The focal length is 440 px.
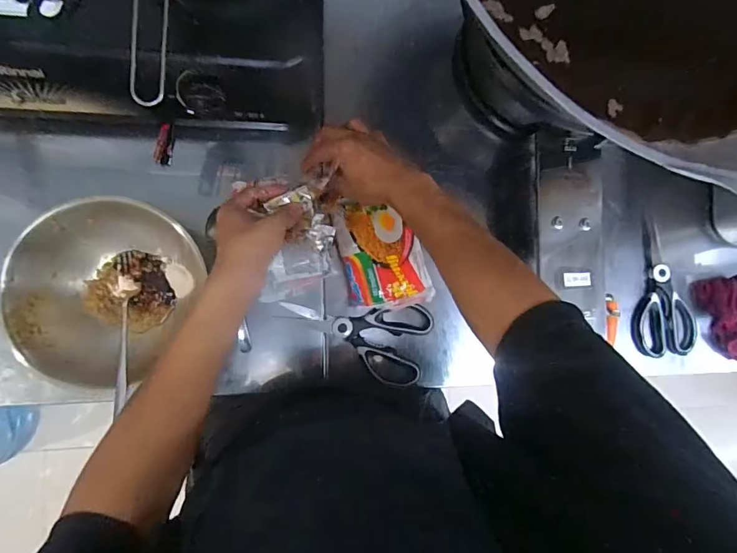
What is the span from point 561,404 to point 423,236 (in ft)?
0.627

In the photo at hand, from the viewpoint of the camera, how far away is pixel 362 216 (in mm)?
536

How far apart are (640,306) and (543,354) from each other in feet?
1.185

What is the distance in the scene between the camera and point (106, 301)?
1.690 ft

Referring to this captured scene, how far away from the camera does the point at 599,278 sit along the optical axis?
1.708 ft

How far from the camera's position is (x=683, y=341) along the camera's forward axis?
60.3 cm

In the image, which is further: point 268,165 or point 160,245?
point 268,165

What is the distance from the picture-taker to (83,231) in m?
0.479

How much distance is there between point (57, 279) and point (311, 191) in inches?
11.61

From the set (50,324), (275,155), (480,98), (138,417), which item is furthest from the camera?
(275,155)

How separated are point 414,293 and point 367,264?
0.219 ft

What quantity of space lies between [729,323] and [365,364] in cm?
50.9

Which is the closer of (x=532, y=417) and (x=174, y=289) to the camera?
(x=532, y=417)

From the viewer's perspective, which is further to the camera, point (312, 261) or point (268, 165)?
point (268, 165)

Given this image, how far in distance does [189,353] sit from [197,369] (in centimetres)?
1.7

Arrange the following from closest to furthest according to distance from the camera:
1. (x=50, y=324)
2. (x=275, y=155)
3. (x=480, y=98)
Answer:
(x=50, y=324), (x=480, y=98), (x=275, y=155)

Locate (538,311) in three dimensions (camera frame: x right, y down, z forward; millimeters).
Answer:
(133, 28, 346)

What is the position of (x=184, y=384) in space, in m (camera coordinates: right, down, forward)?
(-0.148, 0.087, 0.356)

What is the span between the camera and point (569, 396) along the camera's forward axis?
326 millimetres

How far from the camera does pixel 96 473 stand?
1.008 ft

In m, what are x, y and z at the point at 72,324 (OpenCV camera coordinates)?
(-0.325, 0.053, 0.485)

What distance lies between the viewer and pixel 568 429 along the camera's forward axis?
326 mm

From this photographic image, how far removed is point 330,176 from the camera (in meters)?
0.488
